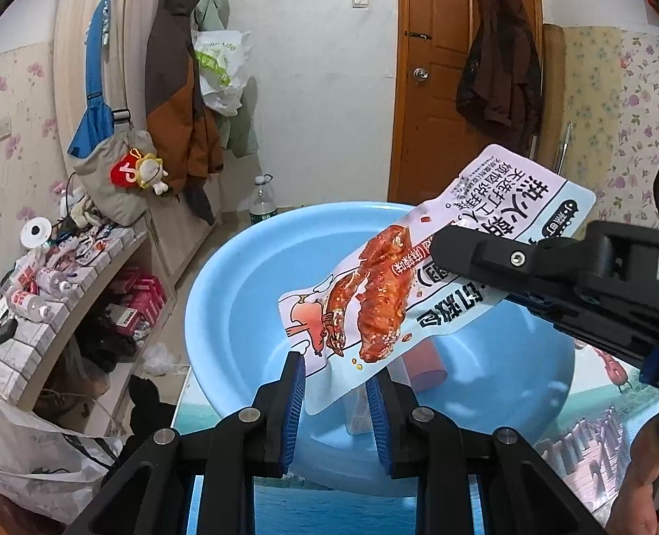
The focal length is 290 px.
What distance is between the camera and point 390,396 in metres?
0.085

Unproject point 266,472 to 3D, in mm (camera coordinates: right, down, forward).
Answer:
(-17, 52, 58)

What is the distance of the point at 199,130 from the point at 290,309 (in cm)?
95.6

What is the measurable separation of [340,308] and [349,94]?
148.4cm

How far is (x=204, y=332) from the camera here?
0.456 ft

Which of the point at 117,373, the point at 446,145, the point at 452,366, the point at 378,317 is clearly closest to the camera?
the point at 378,317

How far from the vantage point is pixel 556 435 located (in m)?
0.151

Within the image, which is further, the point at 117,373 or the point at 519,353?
the point at 117,373

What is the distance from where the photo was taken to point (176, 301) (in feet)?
3.643

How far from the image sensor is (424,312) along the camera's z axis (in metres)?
0.103

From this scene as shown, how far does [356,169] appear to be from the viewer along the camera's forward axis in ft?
5.000

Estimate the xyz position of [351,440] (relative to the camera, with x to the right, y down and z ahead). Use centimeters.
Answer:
(1.5, 12.0, 17.2)

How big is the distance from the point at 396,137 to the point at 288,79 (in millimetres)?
645

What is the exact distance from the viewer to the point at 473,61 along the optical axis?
40.01 inches

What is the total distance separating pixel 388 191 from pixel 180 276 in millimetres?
1193

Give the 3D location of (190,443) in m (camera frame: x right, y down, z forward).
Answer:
(-0.039, 0.048, 0.062)

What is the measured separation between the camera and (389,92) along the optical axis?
1264 mm

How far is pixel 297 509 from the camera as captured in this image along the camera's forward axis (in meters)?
0.132

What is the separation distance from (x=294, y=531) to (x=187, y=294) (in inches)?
47.34

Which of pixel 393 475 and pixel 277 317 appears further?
pixel 277 317

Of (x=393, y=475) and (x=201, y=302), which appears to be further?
(x=201, y=302)

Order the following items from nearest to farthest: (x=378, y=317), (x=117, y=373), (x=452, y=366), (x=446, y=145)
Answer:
(x=378, y=317) → (x=452, y=366) → (x=117, y=373) → (x=446, y=145)

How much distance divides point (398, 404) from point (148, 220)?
1054 millimetres
